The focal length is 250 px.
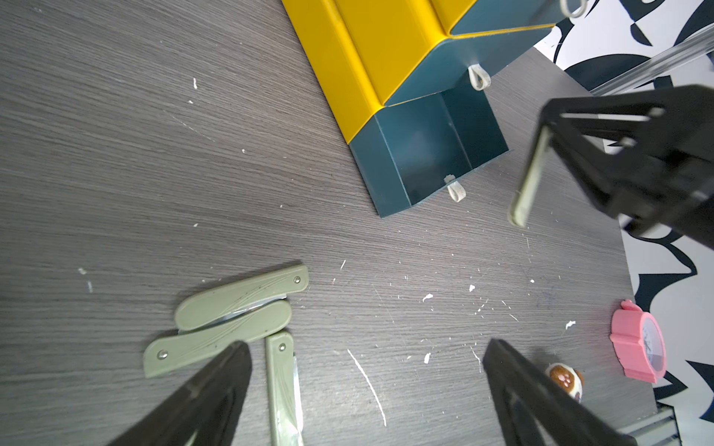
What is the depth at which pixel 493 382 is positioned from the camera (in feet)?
0.30

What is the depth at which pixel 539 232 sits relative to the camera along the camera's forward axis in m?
0.43

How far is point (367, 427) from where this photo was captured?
0.23 metres

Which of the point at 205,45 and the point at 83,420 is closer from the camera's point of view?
the point at 83,420

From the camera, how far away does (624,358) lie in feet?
1.50

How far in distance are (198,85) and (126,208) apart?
0.12 metres

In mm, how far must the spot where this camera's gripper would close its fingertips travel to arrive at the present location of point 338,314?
152

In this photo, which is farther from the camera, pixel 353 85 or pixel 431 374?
pixel 431 374

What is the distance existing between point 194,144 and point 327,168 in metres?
0.12

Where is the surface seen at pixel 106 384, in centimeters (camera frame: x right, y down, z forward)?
(-16.7, 10.3, 16.1)

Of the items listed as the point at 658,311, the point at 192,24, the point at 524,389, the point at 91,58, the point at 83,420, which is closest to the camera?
the point at 524,389

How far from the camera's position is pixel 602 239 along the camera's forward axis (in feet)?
1.75

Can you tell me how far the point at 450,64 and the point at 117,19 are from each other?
277 mm

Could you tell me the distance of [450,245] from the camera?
1.068 feet

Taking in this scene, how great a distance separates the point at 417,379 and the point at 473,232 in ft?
0.63

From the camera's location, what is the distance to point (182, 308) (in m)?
0.18

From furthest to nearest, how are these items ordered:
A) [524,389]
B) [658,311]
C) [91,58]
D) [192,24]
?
[658,311], [192,24], [91,58], [524,389]

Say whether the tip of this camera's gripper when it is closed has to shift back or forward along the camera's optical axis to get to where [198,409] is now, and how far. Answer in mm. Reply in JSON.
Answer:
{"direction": "back", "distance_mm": 27}

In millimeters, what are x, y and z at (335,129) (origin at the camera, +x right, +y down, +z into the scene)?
(-32, -90, 282)

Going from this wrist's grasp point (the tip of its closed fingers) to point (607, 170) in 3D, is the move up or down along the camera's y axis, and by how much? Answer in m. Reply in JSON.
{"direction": "up", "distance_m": 0.075}

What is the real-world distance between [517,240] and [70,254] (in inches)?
19.39

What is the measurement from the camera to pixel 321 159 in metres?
0.27

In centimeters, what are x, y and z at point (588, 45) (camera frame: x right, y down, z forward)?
(54.4, -38.2, 60.1)

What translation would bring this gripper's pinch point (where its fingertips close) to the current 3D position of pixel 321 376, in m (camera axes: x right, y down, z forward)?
(-0.037, 0.085, 0.127)

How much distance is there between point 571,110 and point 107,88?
0.35m

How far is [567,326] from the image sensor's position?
409 mm
